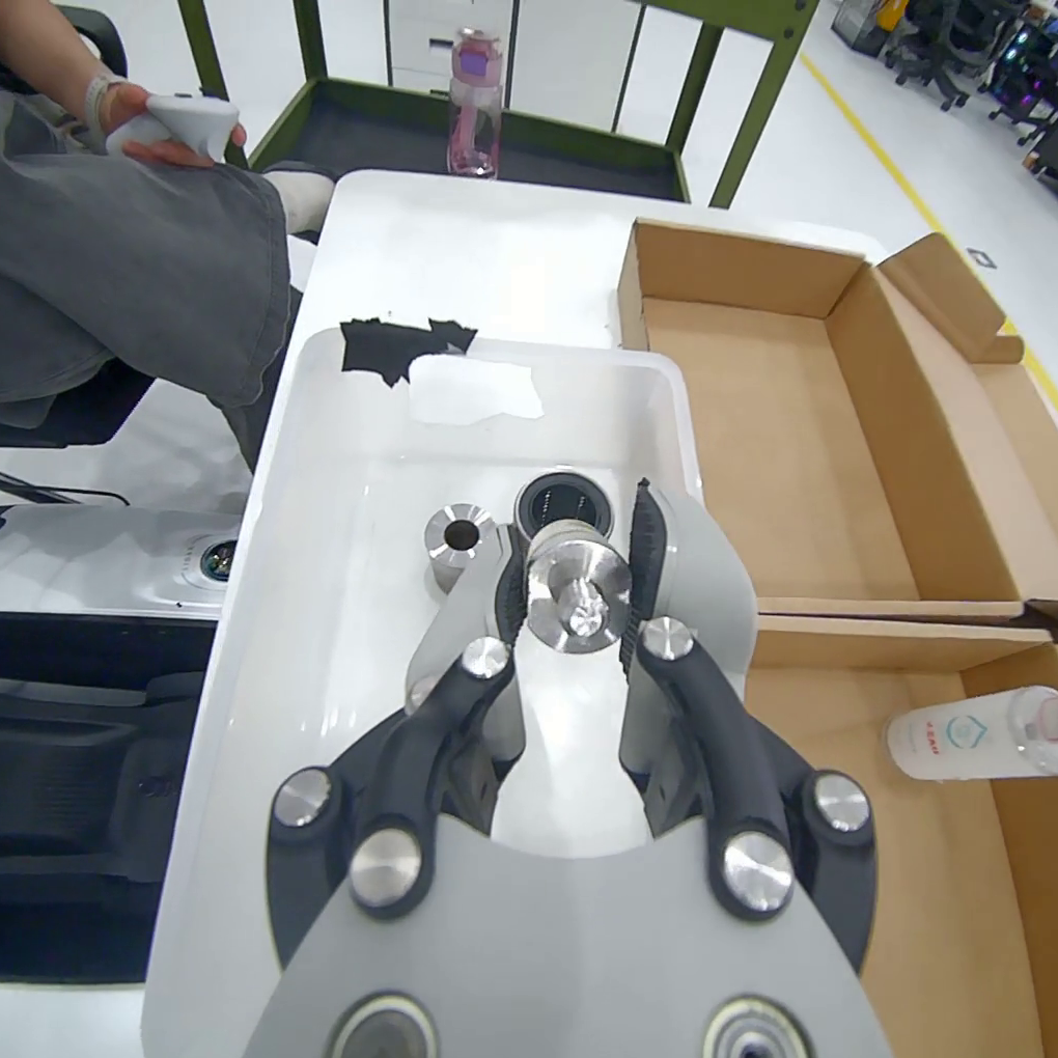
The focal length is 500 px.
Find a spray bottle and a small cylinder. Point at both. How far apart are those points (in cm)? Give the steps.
Spray bottle: pixel (994, 732), depth ~ 22.1 cm
Small cylinder: pixel (456, 540), depth ~ 26.9 cm
Offset across the image ~ 27.8 cm
Depth offset = 26.9 - 22.1 = 4.8 cm
Straight-line distance = sqrt(offset across the image**2 + depth offset**2) = sqrt(27.8**2 + 4.8**2) = 28.2 cm
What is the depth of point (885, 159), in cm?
227.1
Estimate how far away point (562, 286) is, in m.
0.438
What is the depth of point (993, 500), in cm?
32.6
